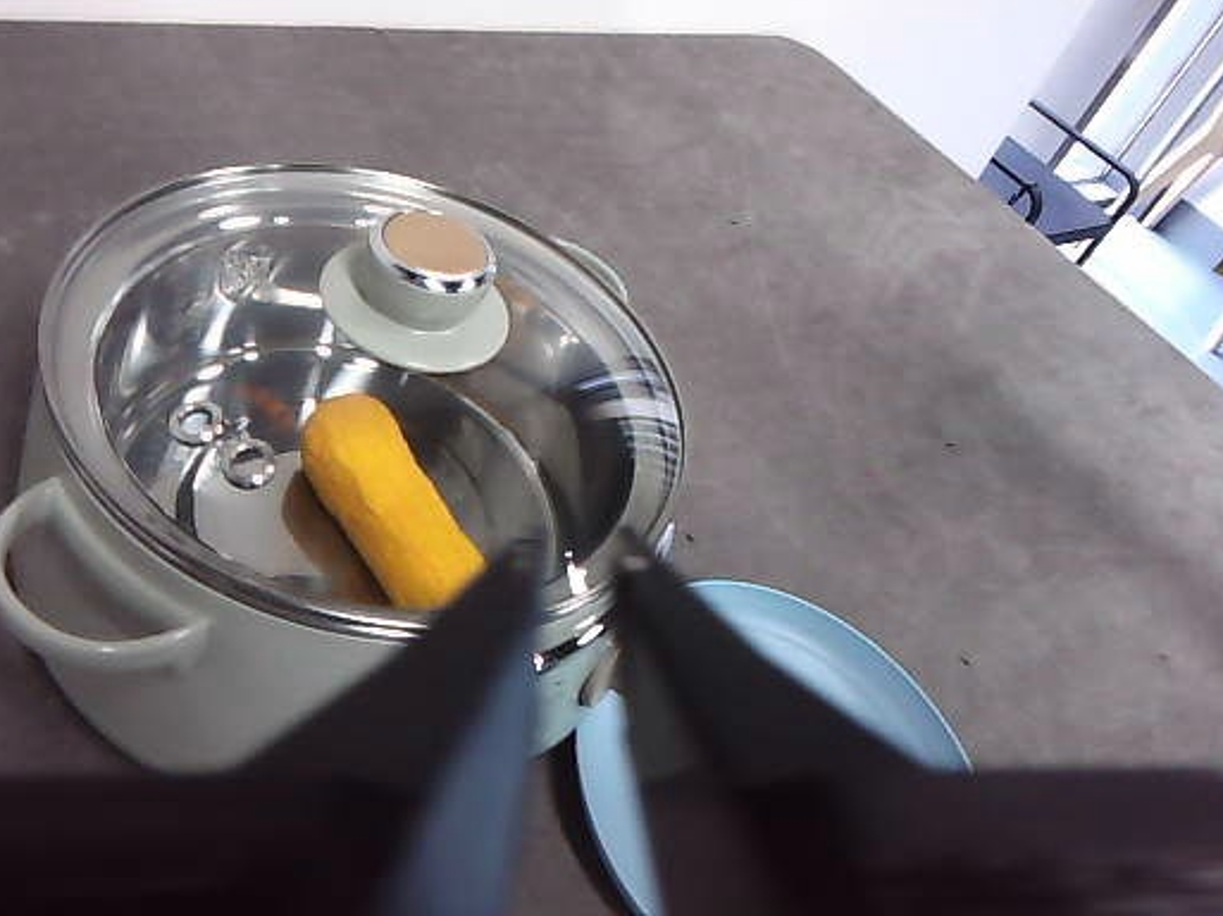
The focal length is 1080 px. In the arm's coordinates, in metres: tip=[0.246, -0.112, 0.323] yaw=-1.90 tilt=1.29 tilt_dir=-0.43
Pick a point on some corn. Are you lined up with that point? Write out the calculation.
Corn: pixel (389, 499)
Where the gripper would land if lowered vertically: below the image
Gap right in the image ≈ -0.006 m
Gap up in the image ≈ 0.220 m
Image right, in the arm's axes = (cos(yaw), sin(yaw)) = (cos(-1.90), sin(-1.90)) = (-0.323, -0.946)
Image up, in the arm's axes = (-sin(yaw), cos(yaw)) = (0.946, -0.323)
Move = gap right × image right + gap up × image up = -0.006 × (-0.323, -0.946) + 0.220 × (0.946, -0.323) = (0.210, -0.065) m
Target = tip + move = (0.246, -0.112) + (0.210, -0.065) = (0.456, -0.177) m
Distance to move = √(0.210² + (-0.065)²) = 0.220 m
Lined up (within 0.02 m)? 0.220 ≥ 0.02, so no
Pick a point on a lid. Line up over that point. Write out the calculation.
Lid: pixel (277, 285)
Where the gripper would land if lowered vertically: below the image
Gap right in the image ≈ -0.071 m
Gap up in the image ≈ 0.289 m
Image right, in the arm's axes = (cos(yaw), sin(yaw)) = (cos(-1.90), sin(-1.90)) = (-0.323, -0.946)
Image up, in the arm's axes = (-sin(yaw), cos(yaw)) = (0.946, -0.323)
Move = gap right × image right + gap up × image up = -0.071 × (-0.323, -0.946) + 0.289 × (0.946, -0.323) = (0.296, -0.026) m
Target = tip + move = (0.246, -0.112) + (0.296, -0.026) = (0.542, -0.138) m
Distance to move = √(0.296² + (-0.026)²) = 0.297 m
Lined up before moving (within 0.02 m)? 0.297 ≥ 0.02, so no
